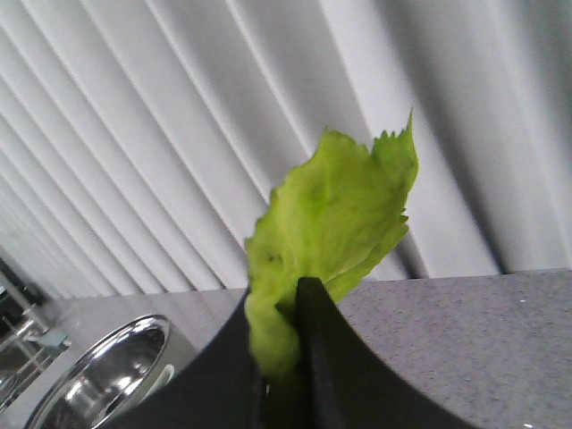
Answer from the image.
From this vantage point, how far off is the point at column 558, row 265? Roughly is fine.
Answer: 54 cm
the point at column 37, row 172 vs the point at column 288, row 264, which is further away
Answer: The point at column 37, row 172
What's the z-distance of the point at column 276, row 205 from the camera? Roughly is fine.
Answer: 10 cm
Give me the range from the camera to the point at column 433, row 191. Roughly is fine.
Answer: 55 cm
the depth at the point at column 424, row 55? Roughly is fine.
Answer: 48 cm
